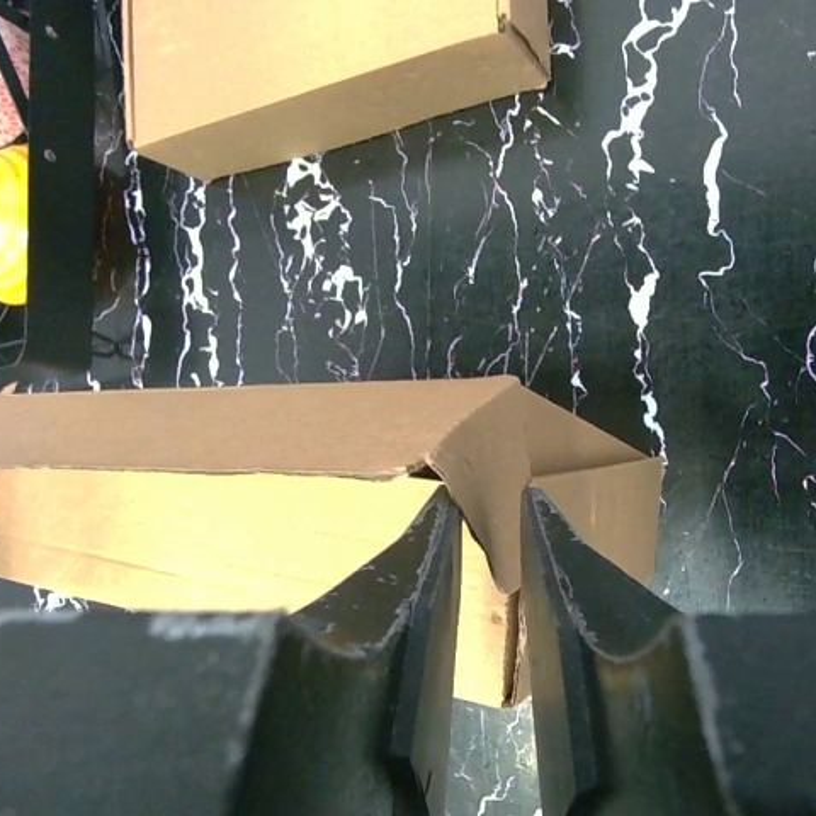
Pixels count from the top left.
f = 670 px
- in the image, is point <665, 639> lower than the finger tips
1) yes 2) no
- 1
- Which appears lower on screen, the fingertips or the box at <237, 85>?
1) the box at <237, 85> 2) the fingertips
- 2
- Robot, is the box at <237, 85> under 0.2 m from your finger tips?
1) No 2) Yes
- 1
